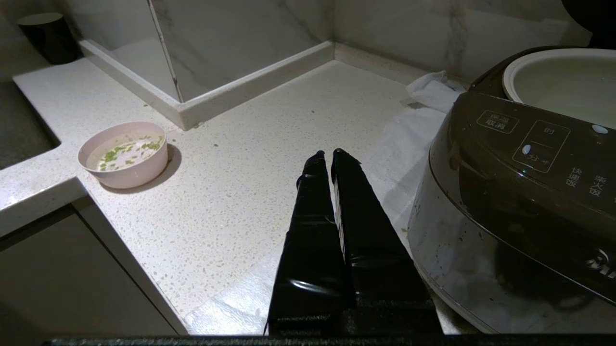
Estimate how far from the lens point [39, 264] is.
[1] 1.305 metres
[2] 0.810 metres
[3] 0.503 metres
3
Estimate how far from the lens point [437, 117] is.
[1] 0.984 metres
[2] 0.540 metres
2
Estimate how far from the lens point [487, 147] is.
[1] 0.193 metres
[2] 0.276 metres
1
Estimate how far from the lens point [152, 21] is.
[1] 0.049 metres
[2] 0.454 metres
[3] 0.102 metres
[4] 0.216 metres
2
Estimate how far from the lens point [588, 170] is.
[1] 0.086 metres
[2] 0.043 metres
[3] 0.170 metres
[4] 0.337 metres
3
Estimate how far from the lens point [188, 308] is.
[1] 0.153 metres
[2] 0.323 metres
2
